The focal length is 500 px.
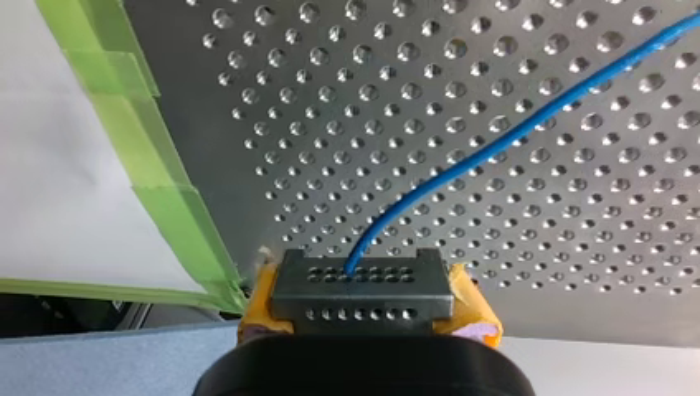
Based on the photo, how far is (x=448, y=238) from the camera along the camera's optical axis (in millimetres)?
307

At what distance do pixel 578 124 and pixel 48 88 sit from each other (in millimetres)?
275

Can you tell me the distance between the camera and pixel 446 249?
1.033ft

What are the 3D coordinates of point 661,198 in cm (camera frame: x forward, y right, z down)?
(25.6, 15.8, -0.7)

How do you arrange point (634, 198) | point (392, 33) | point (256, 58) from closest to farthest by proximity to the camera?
point (392, 33), point (256, 58), point (634, 198)

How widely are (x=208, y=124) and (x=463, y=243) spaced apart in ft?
0.543

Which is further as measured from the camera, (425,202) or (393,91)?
(425,202)

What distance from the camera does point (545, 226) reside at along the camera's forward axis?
285 mm

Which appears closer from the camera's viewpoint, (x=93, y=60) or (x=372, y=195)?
(x=93, y=60)

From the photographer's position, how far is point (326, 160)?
0.275 meters

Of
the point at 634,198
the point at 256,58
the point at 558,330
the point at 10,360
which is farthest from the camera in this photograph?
the point at 10,360

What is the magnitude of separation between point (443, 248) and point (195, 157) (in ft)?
0.527

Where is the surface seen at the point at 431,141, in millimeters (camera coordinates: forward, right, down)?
(256, 41, -37)

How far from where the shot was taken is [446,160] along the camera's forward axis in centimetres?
26.1

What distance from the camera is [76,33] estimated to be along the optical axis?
0.241 m

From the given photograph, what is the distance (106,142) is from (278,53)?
0.131 meters

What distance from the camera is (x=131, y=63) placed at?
248 mm

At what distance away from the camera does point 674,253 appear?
0.929ft

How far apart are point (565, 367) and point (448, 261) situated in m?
0.164

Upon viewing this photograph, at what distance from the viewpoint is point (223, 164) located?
290 mm

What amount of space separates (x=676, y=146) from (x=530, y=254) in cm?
10.3

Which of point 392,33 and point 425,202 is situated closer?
point 392,33

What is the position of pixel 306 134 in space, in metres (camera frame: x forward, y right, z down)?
(0.263, -0.024, -0.041)
